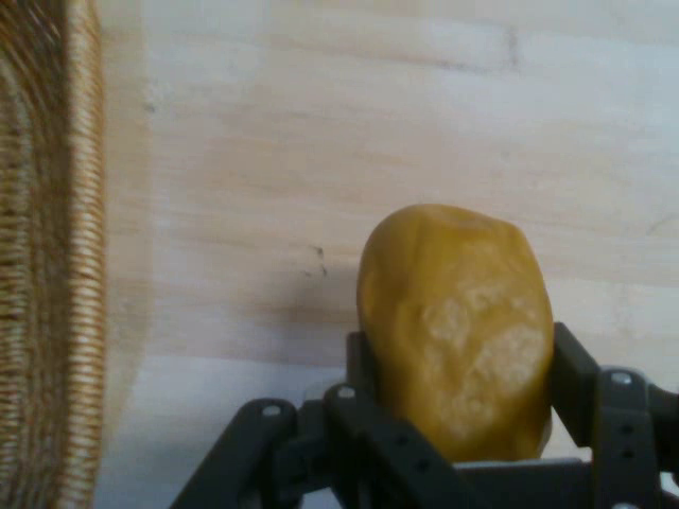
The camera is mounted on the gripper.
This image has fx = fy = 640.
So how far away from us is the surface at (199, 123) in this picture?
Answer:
0.276 metres
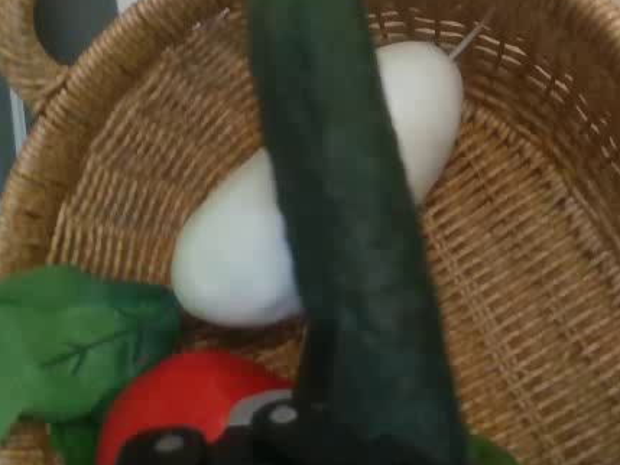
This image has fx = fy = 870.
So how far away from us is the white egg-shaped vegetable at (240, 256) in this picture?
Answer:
0.295 metres
